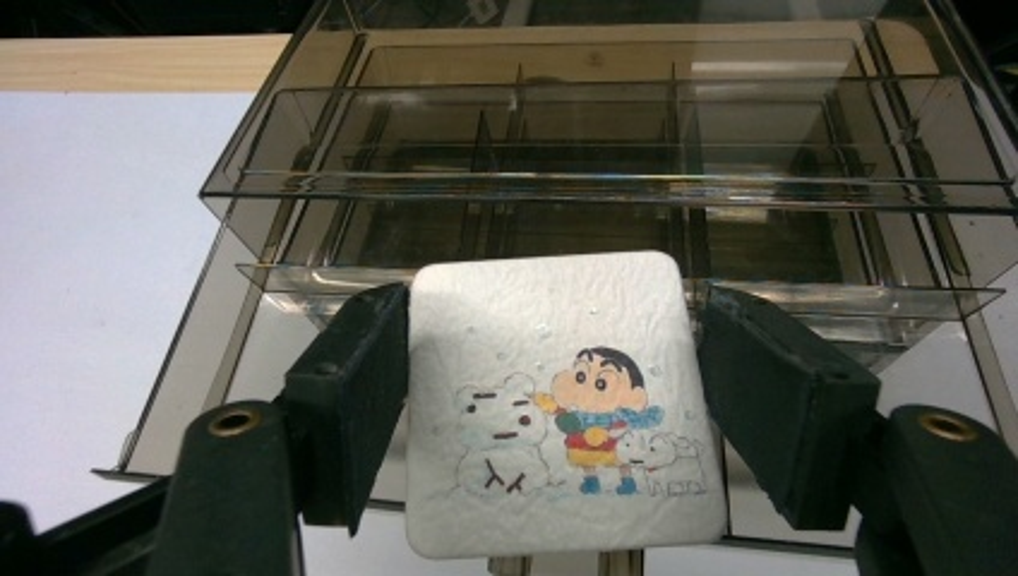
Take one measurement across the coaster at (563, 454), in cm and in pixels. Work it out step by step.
Actual size ≈ 4.8 cm
Edges: (409, 414), (702, 395)
Apparent size = √((702 - 409)² + (414 - 395)²) = 294 px
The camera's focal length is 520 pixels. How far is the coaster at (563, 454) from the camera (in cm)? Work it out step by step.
Depth = focal length · actual size / apparent size = 520 · 4.8 / 294 = 8.5 cm
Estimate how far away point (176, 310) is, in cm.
26.4
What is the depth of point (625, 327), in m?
0.09
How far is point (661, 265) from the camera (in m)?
0.10
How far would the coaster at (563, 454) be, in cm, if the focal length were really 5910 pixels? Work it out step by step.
Depth = focal length · actual size / apparent size = 5910 · 4.8 / 294 = 96.5 cm
